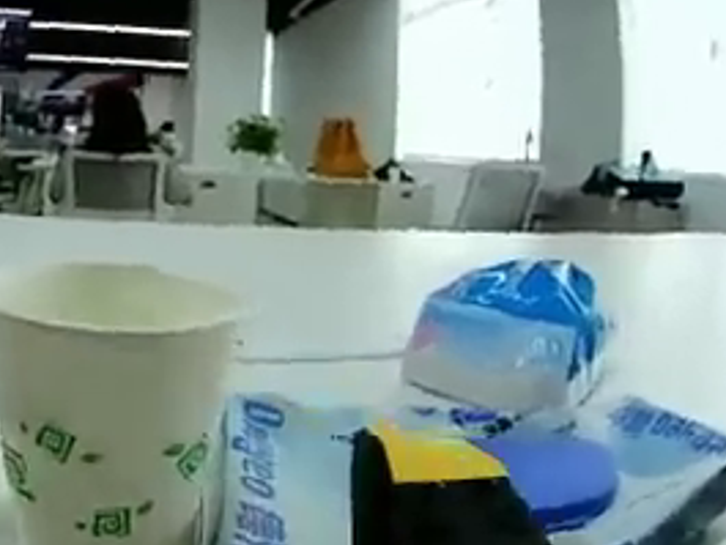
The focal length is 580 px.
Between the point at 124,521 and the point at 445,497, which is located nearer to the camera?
the point at 445,497

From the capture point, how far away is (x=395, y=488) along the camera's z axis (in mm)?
94

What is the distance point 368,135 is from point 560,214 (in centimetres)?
303.1

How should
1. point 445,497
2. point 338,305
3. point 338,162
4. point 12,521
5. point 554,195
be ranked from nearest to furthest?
point 445,497 < point 12,521 < point 338,305 < point 554,195 < point 338,162

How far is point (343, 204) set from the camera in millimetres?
3484

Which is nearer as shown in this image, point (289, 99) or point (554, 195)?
point (554, 195)

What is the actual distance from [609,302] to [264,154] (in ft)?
10.955

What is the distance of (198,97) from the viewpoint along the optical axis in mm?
5199

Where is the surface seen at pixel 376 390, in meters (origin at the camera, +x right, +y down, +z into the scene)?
(0.010, 0.065, 0.323)

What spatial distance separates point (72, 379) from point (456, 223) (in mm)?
2454

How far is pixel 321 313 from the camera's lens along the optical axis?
46.5cm

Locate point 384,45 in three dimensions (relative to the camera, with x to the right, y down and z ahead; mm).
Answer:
(276, -1967, 4945)

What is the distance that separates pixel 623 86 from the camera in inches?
104.10

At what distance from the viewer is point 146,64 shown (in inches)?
200.80

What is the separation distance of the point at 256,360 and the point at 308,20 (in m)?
6.393

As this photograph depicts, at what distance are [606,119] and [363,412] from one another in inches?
115.60

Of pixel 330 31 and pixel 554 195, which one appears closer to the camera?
pixel 554 195

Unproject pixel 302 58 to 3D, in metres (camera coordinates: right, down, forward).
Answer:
(-0.606, -2.367, 6.220)

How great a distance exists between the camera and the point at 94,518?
12.5cm

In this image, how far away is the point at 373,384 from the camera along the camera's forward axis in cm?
33.1

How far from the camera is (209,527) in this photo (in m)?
0.149

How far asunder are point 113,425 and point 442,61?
4433 millimetres

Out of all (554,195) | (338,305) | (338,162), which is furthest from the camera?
(338,162)
